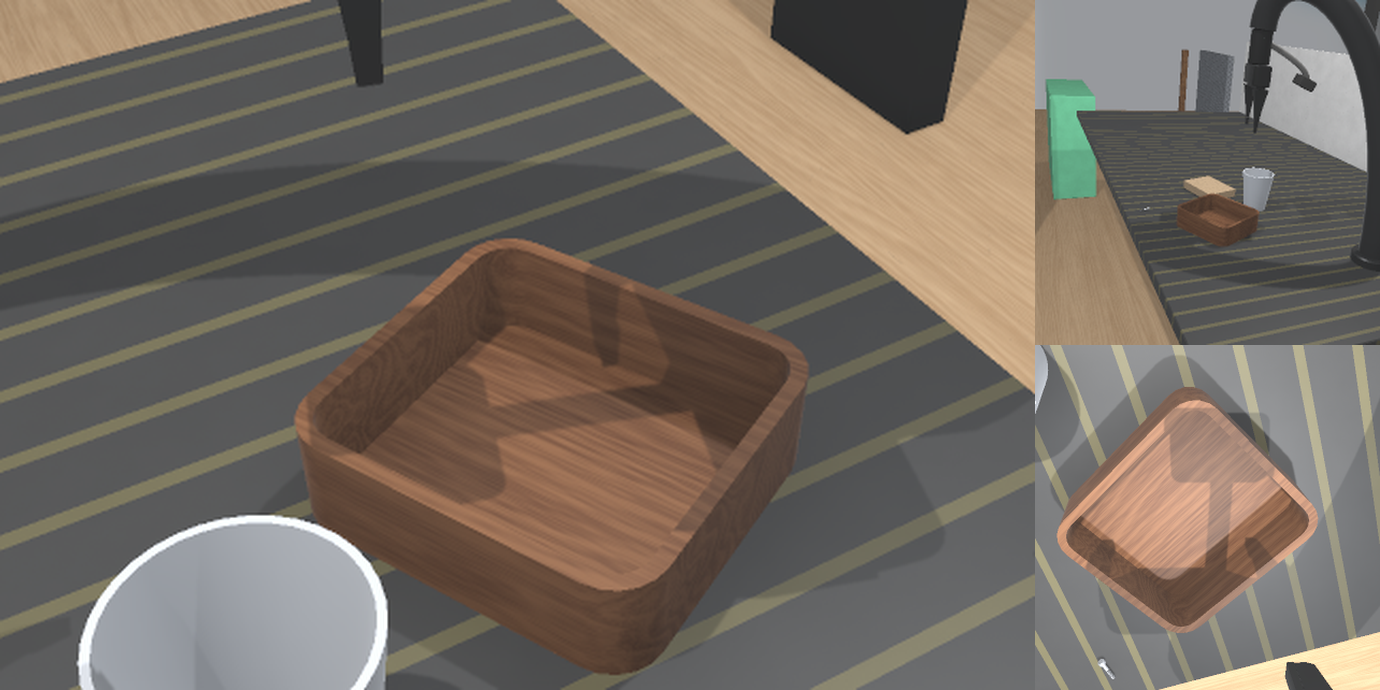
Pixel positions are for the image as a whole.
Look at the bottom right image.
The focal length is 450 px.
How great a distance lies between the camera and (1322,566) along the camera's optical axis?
1.436 ft

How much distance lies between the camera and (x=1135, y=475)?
0.369m

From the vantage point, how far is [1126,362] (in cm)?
32.9

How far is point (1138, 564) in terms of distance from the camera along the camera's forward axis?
1.341 ft

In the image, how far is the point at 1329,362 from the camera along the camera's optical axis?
0.350 meters

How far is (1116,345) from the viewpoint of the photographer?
322mm

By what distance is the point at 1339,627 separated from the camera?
1.558 feet

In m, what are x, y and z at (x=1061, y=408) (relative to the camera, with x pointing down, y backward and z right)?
(-0.085, -0.338, -0.115)

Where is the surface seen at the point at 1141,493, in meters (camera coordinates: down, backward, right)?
(-0.020, -0.377, -0.056)

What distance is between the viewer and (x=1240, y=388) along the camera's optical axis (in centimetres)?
35.0

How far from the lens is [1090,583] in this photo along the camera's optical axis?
41.5 centimetres
